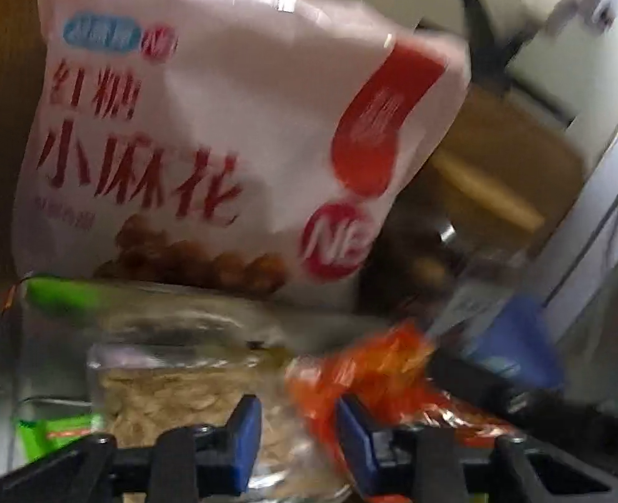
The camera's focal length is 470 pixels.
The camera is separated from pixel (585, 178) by 47.5 centimeters.
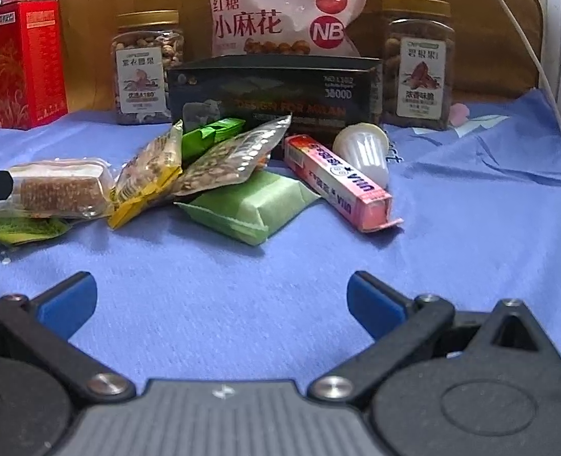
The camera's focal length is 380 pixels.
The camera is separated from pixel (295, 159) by 30.6 centimeters.
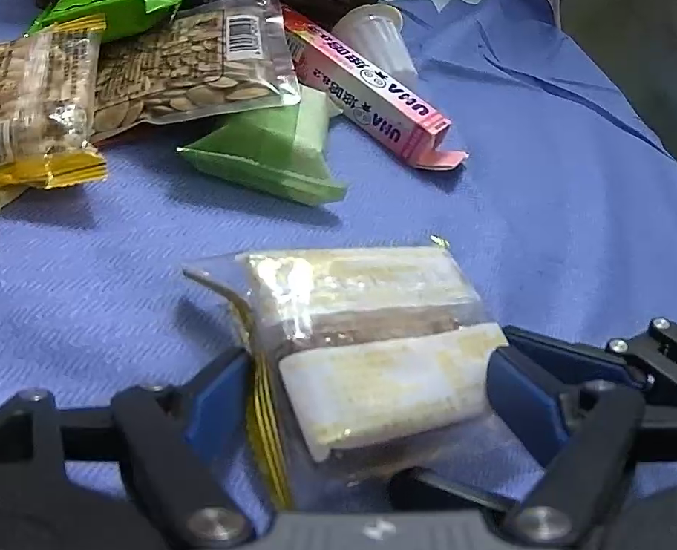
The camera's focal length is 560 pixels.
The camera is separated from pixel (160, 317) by 16.7 centimeters.
